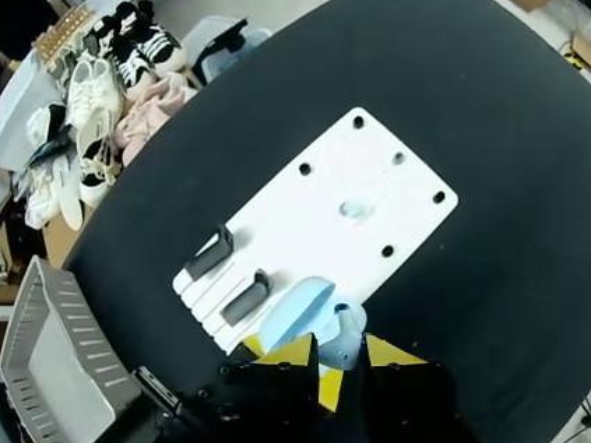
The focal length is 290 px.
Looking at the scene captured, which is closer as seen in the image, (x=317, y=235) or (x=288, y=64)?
(x=317, y=235)

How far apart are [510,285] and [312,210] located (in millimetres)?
241

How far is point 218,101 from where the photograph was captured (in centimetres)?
36.3

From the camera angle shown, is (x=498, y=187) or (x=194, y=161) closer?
(x=498, y=187)

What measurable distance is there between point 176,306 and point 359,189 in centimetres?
25.0

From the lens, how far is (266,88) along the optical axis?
1.158ft

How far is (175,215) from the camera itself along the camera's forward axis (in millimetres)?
342

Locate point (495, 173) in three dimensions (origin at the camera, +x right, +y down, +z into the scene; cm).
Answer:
(23.1, -5.8, 28.5)

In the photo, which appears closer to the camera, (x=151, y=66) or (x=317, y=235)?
(x=317, y=235)

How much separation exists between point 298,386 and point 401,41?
1.383 feet

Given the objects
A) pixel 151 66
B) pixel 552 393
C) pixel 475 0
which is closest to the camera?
pixel 552 393

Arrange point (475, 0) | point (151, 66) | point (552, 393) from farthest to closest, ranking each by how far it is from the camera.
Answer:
1. point (151, 66)
2. point (475, 0)
3. point (552, 393)

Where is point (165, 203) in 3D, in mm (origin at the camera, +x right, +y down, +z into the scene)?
(-166, -23, 348)

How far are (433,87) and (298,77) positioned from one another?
17.4cm

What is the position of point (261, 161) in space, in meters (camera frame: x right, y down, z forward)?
(-0.039, -0.069, 0.334)

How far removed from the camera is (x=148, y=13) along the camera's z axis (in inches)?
60.21

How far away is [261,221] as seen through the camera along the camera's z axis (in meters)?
0.31

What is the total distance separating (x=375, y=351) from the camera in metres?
0.09

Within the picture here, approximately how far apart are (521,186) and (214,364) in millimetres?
421

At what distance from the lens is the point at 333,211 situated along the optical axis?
30.1cm

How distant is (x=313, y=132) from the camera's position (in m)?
0.33

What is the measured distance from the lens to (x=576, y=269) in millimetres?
243

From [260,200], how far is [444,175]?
0.675 feet
